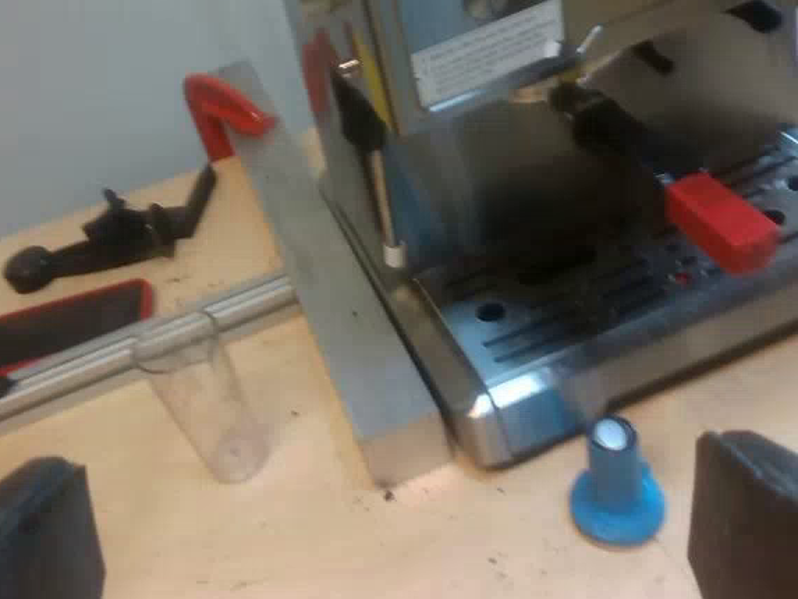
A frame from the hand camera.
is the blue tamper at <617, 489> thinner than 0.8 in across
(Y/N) N
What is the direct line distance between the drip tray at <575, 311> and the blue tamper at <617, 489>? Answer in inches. 4.6 in
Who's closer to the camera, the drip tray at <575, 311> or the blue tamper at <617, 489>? The blue tamper
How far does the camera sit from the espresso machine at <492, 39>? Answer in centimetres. 36.0 cm
